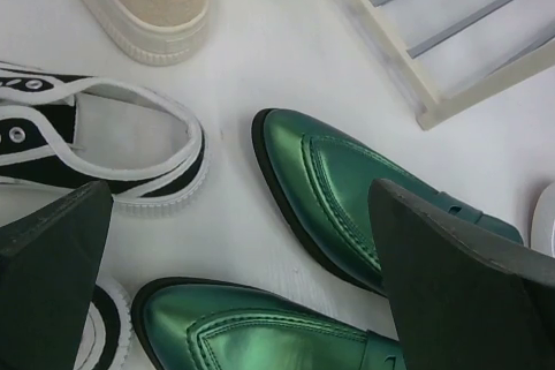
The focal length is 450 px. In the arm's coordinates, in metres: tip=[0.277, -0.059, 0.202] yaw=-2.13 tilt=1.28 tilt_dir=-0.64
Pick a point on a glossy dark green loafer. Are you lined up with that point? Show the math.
Glossy dark green loafer: at (233, 347)
Spot straight below the gripper: (170, 260)
Error right in the picture ≈ 0.033 m
Error up in the picture ≈ -0.053 m
Picture right, in the arm's axes = (cos(yaw), sin(yaw)) = (cos(-2.13), sin(-2.13)) = (-0.531, -0.848)
Picture up, in the arm's axes = (-sin(yaw), cos(yaw)) = (0.848, -0.531)
Move = error right × picture right + error up × picture up = 0.033 × (-0.531, -0.848) + (-0.053) × (0.848, -0.531) = (-0.062, 0.000) m
New position = tip + move = (0.277, -0.059) + (-0.062, 0.000) = (0.215, -0.059) m
Length of the move = √((-0.062)² + 0.000²) = 0.062 m
Lined up (within 0.02 m)? 0.062 ≥ 0.02, so no
